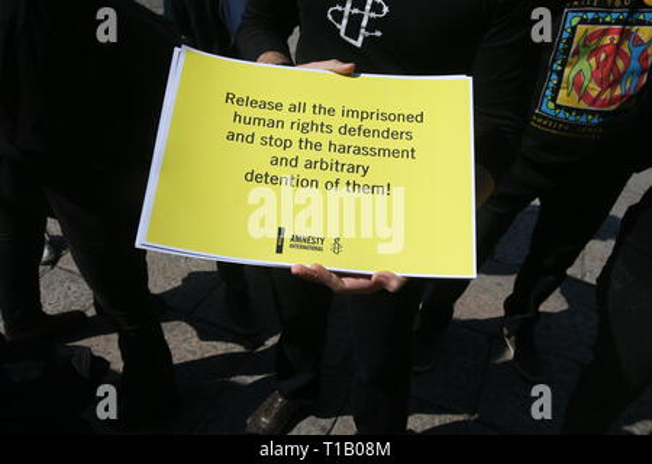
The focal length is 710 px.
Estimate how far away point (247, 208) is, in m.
0.799
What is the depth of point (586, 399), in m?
1.107
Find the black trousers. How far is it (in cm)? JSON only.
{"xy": [549, 234], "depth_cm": 130.6}
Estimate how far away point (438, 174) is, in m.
0.811
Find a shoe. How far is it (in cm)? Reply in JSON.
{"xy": [49, 326], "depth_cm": 141.2}
